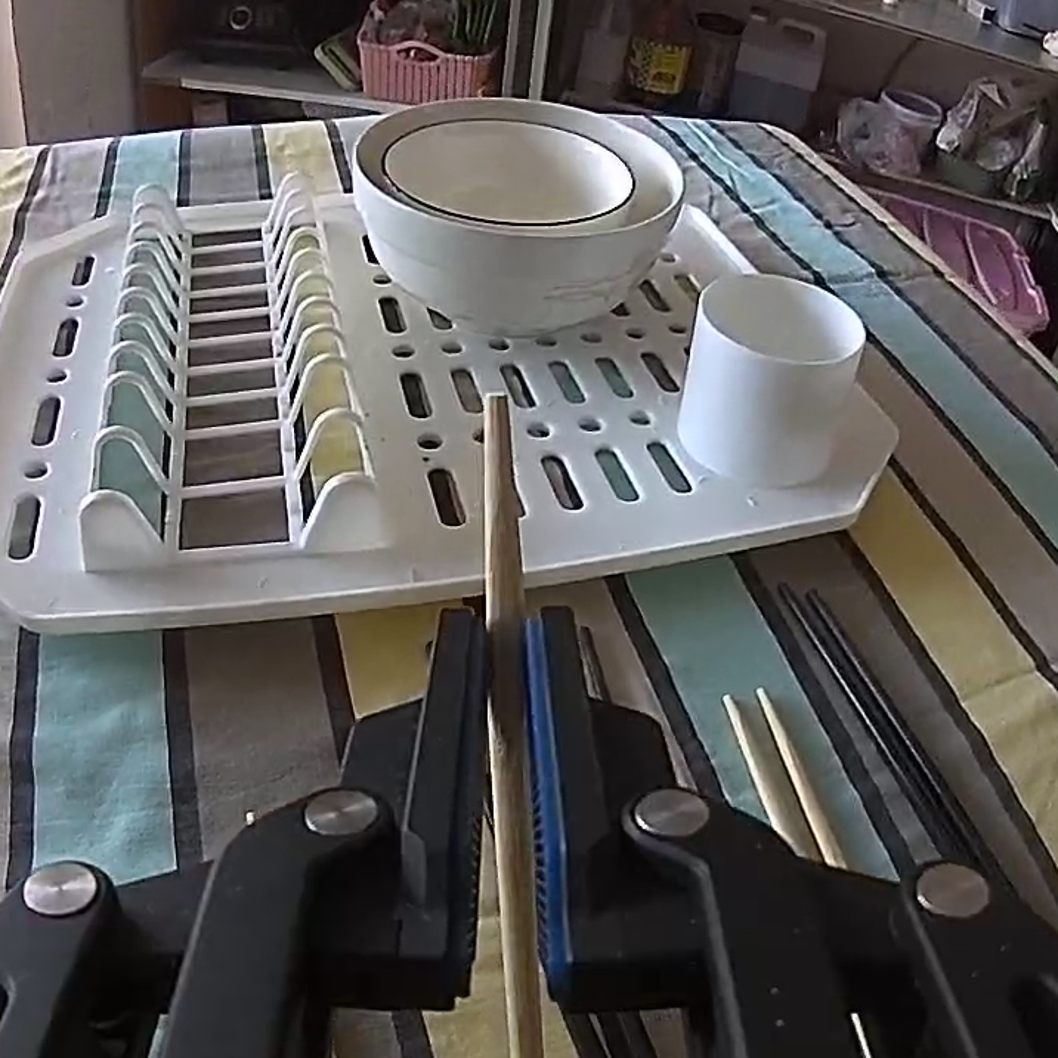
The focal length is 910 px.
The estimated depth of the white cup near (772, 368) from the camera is 32.3 cm.
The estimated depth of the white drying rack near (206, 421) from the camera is 36.2 cm.
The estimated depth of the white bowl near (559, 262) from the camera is 37.0 cm.
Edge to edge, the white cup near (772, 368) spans 6.4 cm.
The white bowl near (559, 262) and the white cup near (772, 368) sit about 10.0 cm from each other.
